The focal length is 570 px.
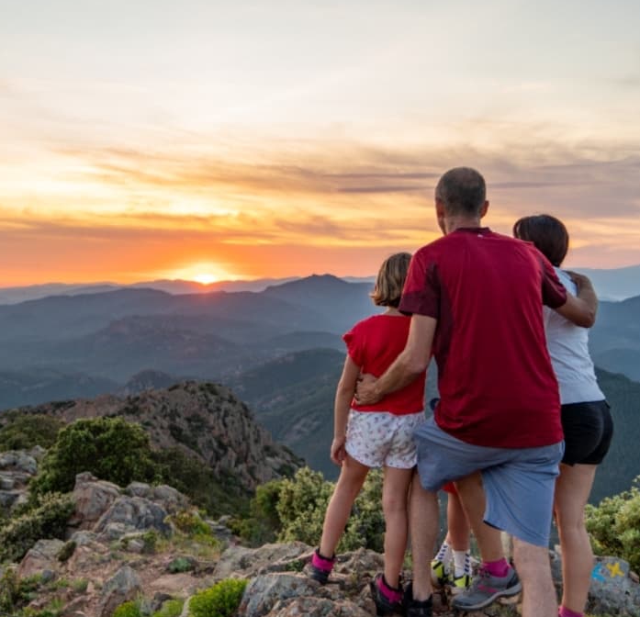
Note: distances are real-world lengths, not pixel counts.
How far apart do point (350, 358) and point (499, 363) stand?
1407 mm

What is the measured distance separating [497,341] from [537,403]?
1.77ft

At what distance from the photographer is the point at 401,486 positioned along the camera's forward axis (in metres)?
4.91

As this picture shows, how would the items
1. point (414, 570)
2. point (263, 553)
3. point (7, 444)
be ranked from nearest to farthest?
point (414, 570) → point (263, 553) → point (7, 444)

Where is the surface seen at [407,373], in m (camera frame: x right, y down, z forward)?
(0.66, 0.49, 4.30)

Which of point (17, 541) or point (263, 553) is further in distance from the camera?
point (17, 541)

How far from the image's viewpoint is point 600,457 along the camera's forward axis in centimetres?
499

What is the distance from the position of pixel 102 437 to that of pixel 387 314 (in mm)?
24197

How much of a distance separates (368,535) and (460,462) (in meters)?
15.3

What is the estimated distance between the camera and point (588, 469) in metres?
4.91

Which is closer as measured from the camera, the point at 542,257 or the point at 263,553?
the point at 542,257

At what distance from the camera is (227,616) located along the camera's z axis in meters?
5.47

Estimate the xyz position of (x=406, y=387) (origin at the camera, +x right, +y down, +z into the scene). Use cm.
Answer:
(73, 68, 482)

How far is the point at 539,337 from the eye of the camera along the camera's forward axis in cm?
403

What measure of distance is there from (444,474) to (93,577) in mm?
9185

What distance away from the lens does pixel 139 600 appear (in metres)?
8.34

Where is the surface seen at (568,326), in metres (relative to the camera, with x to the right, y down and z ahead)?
(2.16, 0.16, 4.91)

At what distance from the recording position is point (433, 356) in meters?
4.29

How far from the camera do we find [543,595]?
153 inches

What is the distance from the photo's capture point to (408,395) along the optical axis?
4841 millimetres

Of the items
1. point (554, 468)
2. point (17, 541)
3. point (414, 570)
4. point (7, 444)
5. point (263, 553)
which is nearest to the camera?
point (554, 468)

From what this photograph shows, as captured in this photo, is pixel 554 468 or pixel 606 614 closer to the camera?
pixel 554 468

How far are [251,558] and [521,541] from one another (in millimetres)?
6377
